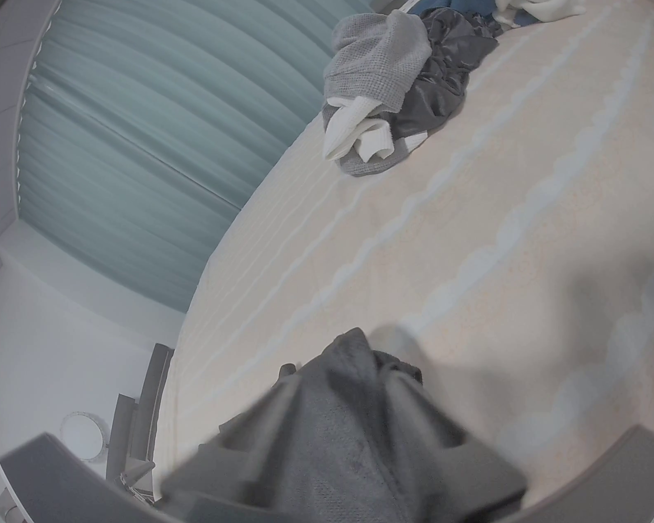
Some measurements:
Range to the surface at x=511, y=398? Tell me briefly. 59 mm, roughly.
The surface at x=472, y=277 — depth? Tell me briefly. Around 98 mm.
Range to the surface at x=270, y=77? Tell me briefly. Roughly 1015 mm from the viewpoint.
Am I right that the surface at x=217, y=208 is closer to the camera than the surface at x=269, y=105, or not? Yes or no? No.
Is the surface at x=333, y=143 more remote from the camera than the surface at x=402, y=220? Yes or no? Yes.
Any idea how far the surface at x=511, y=398 is from the surface at x=217, y=208? Tell me briefly. approx 1807 mm
